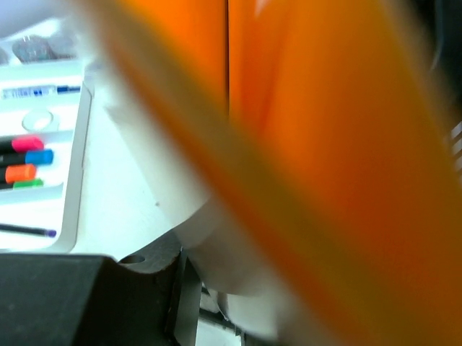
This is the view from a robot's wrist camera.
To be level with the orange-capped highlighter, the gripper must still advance 7.2 inches.
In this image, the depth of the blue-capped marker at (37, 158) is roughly 16.8 inches.
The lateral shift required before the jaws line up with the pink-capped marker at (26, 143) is 12.2 inches to the left.
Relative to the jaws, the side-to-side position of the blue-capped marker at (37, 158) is 11.4 inches to the left.
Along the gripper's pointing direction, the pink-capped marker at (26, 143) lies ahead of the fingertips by 8.9 inches.
